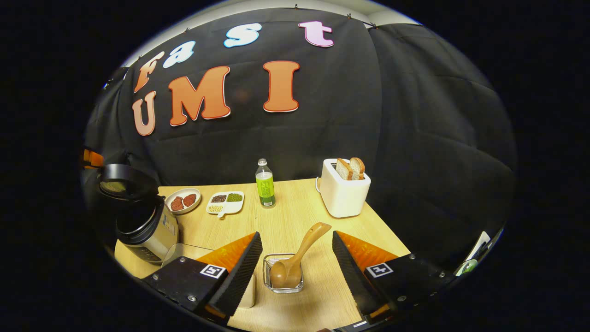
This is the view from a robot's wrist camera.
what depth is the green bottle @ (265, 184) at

50.5 cm

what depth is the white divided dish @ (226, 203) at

55.8 cm

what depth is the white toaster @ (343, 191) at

42.4 cm

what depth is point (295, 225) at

45.7 cm

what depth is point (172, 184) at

71.6 cm

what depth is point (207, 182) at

75.0 cm

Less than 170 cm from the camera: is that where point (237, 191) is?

yep

